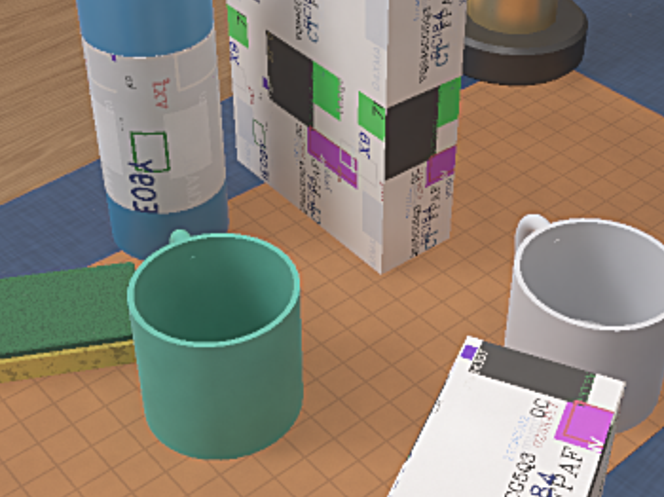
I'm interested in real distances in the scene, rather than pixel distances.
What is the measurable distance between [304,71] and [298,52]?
0.01 meters

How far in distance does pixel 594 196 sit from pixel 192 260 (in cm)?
30.6

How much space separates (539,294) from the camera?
652 mm

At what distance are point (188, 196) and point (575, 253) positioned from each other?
0.779 feet

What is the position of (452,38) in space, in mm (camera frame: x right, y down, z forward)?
(69, -121, 636)

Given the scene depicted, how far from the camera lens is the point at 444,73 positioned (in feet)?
2.12

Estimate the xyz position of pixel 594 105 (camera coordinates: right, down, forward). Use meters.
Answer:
(0.207, -0.112, 0.866)

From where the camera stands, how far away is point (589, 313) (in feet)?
2.19

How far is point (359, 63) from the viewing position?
0.63 meters

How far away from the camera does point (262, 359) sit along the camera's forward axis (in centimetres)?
56.4

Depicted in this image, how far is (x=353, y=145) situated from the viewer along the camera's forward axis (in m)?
0.67

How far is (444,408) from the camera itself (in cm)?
40.7

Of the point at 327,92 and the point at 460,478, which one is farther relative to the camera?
the point at 327,92

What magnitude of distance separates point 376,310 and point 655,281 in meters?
0.17

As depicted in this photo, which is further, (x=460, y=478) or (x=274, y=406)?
(x=274, y=406)

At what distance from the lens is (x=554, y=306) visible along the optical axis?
2.177 ft
